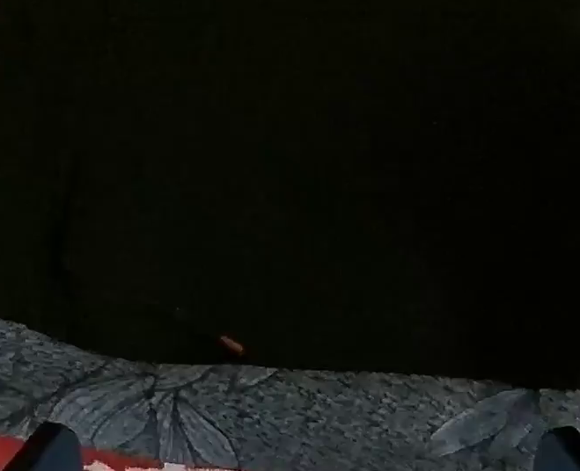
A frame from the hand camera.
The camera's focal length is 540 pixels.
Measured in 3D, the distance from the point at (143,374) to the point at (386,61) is 15.3 cm.
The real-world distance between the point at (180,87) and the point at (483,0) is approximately 13.3 cm.
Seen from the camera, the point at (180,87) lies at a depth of 20.3 cm.
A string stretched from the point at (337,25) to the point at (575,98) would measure 10.1 cm.
